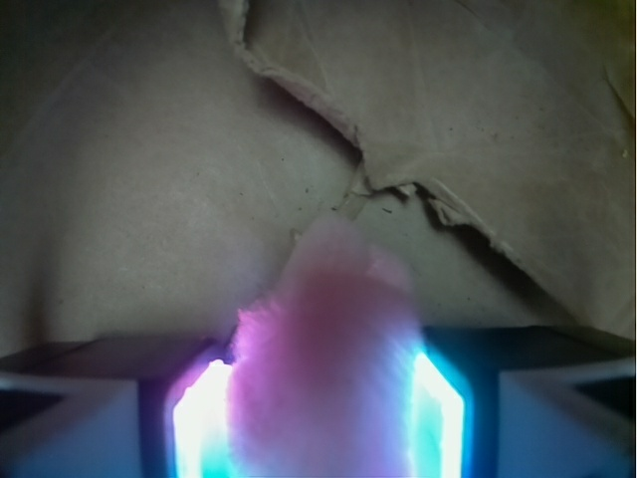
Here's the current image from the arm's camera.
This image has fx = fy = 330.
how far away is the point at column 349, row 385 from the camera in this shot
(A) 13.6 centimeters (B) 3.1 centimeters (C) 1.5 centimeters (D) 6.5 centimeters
(D) 6.5 centimeters
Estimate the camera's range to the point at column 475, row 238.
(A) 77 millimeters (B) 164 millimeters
(A) 77 millimeters
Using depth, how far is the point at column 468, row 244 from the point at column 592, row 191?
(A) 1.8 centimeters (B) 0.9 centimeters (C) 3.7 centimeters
(C) 3.7 centimeters
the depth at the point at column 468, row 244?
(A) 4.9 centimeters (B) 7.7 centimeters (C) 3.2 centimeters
(B) 7.7 centimeters
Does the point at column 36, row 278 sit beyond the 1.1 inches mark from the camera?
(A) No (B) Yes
(B) Yes
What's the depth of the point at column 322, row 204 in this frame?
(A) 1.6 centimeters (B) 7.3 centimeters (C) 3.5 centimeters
(B) 7.3 centimeters
